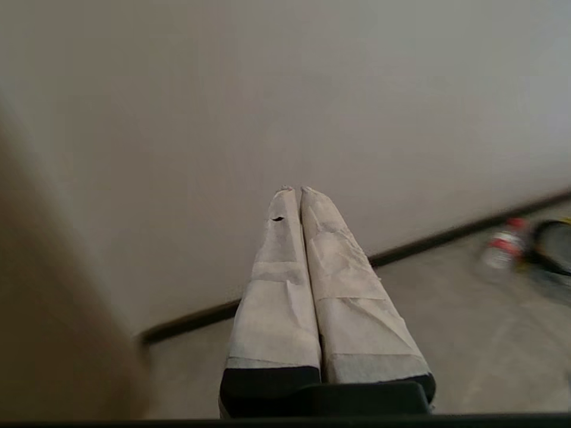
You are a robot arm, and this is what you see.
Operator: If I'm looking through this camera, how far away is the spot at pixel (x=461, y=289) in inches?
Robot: 35.9 in.
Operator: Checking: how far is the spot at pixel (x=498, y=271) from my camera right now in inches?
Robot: 37.6 in.
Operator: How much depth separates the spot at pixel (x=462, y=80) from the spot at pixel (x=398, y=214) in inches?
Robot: 7.7 in.
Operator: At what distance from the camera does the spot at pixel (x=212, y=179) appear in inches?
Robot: 23.3 in.
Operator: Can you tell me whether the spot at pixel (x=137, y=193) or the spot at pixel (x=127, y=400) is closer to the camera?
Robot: The spot at pixel (x=137, y=193).
